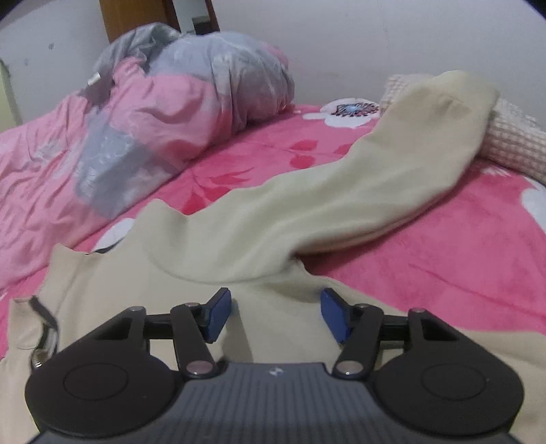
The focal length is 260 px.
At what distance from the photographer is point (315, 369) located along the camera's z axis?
61 mm

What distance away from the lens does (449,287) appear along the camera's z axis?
0.463ft

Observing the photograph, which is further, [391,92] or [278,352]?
[391,92]

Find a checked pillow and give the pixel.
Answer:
[512,139]

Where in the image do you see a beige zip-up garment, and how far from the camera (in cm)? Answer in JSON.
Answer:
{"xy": [113, 290], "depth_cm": 20.8}

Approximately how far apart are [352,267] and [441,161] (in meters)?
0.172

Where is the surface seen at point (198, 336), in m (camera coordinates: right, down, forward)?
(-0.025, 0.033, 0.076)

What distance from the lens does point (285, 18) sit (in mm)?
1087

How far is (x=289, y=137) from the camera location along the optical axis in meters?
0.467

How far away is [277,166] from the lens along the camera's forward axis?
0.371 metres

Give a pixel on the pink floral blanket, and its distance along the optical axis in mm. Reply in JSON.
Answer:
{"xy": [443, 260], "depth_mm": 160}

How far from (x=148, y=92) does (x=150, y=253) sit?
1.245 ft

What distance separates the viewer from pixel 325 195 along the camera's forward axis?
0.243 metres

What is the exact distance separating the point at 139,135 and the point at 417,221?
42.3cm

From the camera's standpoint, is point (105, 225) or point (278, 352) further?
point (105, 225)

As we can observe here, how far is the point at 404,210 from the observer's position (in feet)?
0.638

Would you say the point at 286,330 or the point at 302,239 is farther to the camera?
the point at 302,239

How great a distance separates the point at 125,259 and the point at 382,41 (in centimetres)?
131.2

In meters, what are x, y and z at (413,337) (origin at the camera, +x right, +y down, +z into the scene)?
(0.045, 0.033, 0.069)

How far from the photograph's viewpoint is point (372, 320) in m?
0.086
